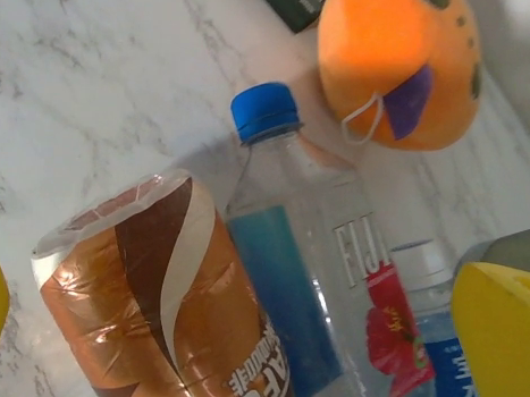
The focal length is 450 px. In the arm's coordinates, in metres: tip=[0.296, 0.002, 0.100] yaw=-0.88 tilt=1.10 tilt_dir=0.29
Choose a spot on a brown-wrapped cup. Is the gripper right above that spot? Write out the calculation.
Brown-wrapped cup: pixel (159, 306)
Spot straight below the gripper: (154, 296)
Gap right in the picture ≈ 0.002 m
Gap up in the picture ≈ -0.002 m
Picture right, in the arm's axes = (cos(yaw), sin(yaw)) = (cos(-0.88), sin(-0.88)) = (0.637, -0.771)
Picture up, in the arm's axes = (-sin(yaw), cos(yaw)) = (0.771, 0.637)
Move = gap right * picture right + gap up * picture up = 0.002 * (0.637, -0.771) + (-0.002) * (0.771, 0.637) = (0.000, -0.003) m
Target = tip + move = (0.296, 0.002) + (0.000, -0.003) = (0.296, -0.001) m
Distance to move = sqrt(0.000^2 + (-0.003)^2) = 0.003 m
Lined up (within 0.02 m)? 0.003 < 0.02, so yes
